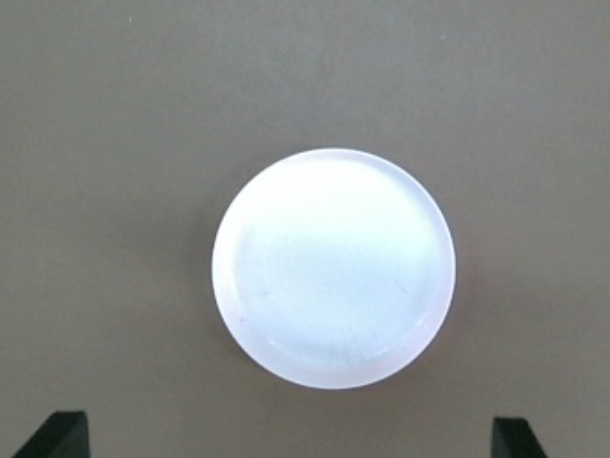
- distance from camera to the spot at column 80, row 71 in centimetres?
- The camera sees the spot at column 80, row 71 at a depth of 53.5 centimeters.
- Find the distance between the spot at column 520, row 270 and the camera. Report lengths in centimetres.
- The camera's distance to the spot at column 520, row 270 comes out to 53.6 centimeters.
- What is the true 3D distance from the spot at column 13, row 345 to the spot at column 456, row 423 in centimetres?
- A string stretched from the spot at column 13, row 345 to the spot at column 456, row 423 would measure 36.1 centimeters.
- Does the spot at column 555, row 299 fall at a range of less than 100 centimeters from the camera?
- Yep.
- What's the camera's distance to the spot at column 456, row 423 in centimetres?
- The spot at column 456, row 423 has a depth from the camera of 55.5 centimeters.
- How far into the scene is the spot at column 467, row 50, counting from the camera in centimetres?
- The camera is separated from the spot at column 467, row 50 by 51.6 centimeters.
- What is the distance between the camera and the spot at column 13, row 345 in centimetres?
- The camera's distance to the spot at column 13, row 345 comes out to 56.7 centimeters.
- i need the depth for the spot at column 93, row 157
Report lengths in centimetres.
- In this image, the depth of the spot at column 93, row 157 is roughly 54.4 centimeters.
